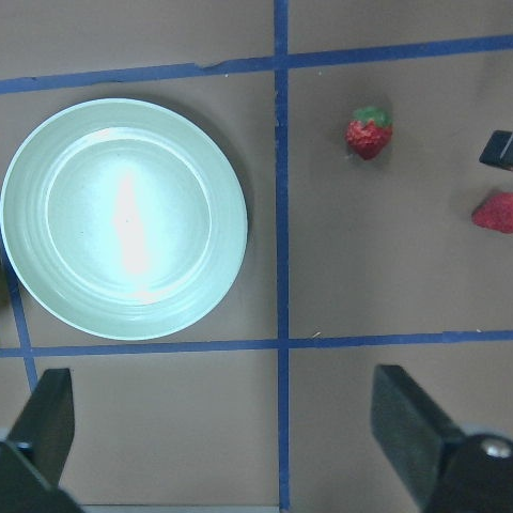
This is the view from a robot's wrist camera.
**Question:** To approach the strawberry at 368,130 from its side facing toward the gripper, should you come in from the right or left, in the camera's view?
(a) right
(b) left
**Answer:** b

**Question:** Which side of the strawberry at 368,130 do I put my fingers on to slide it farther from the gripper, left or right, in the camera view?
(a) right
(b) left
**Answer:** b

